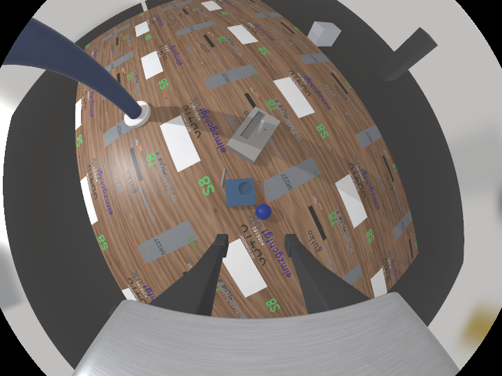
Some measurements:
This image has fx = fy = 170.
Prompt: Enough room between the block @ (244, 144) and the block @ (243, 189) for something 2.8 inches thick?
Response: No

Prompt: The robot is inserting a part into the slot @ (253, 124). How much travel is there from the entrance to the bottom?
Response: About 0.6 inches

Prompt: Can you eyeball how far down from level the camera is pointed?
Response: About 81 deg

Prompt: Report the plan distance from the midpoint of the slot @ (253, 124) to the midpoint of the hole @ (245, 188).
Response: About 6.6 inches

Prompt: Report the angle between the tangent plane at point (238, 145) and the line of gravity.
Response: About 90 deg

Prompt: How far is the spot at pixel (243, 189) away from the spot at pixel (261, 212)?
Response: About 2.8 inches

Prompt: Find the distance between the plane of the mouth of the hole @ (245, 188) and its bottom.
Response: About 0.3 inches

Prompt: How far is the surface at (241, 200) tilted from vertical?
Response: About 90 deg

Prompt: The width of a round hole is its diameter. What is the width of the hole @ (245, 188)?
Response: About 1.3 inches

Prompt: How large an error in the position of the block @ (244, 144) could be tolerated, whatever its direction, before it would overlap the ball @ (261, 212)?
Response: About 4.1 inches

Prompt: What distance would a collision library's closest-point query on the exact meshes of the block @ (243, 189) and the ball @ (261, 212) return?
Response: About 0.2 inches

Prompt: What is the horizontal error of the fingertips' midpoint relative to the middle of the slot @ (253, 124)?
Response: About 9.5 inches

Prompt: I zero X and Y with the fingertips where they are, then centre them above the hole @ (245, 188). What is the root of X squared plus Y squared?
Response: About 2.9 inches

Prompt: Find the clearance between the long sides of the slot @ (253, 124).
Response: About 0.8 inches

